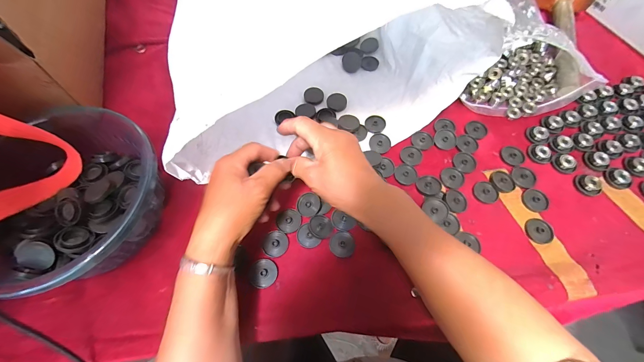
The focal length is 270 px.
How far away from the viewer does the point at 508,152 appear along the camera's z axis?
1.318 feet

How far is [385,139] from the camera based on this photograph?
40.6 cm

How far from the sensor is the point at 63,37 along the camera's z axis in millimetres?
397

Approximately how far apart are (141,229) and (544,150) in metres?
0.558

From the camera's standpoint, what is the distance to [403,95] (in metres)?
0.449

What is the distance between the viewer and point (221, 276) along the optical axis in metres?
0.239

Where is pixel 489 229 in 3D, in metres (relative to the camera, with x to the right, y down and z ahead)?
(0.220, 0.063, 0.355)

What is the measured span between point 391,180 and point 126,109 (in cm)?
44.2

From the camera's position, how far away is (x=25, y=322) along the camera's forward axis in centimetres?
29.4

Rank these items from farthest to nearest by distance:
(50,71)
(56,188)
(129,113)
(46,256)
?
(129,113) > (50,71) > (56,188) > (46,256)

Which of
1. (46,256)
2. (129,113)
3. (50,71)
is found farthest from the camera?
(129,113)

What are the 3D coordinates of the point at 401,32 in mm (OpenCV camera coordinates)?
(131, -246, 448)

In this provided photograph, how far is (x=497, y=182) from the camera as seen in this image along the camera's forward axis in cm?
38.2

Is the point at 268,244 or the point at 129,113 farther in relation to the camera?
the point at 129,113

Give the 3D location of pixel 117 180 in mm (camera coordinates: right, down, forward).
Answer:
(-258, -1, 340)

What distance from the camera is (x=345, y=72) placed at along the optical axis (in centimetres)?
48.5

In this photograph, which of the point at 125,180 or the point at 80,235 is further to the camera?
the point at 125,180

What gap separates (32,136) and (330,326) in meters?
0.423

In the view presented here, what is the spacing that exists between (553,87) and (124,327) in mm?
703

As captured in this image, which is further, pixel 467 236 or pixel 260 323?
pixel 467 236

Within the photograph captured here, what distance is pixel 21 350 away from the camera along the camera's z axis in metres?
0.299

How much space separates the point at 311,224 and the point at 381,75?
30.0 centimetres

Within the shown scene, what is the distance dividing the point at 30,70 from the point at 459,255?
0.528 m
